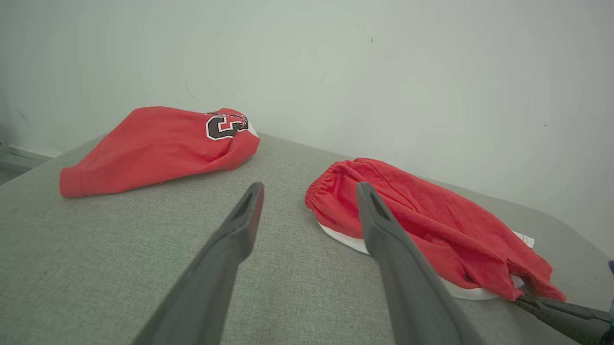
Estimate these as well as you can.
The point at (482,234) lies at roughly 28.0 centimeters from the camera.
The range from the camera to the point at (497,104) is 58.8 centimeters.
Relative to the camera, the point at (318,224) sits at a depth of 27.2 centimeters.
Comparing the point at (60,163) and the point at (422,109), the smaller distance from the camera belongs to the point at (60,163).
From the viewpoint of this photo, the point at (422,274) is 6.0 centimeters away.
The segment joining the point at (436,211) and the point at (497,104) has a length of 50.1 centimeters.
